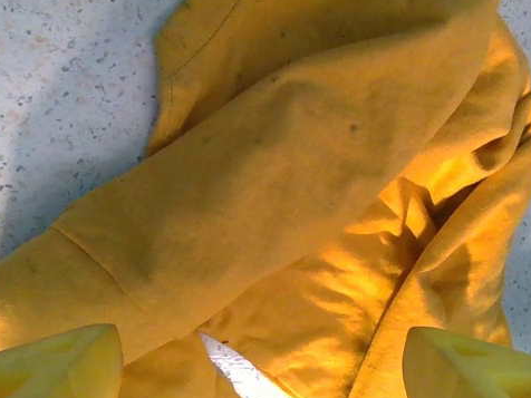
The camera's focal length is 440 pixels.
The Euclidean distance from the gripper fingertips to the cloth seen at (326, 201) is 10.8 centimetres.
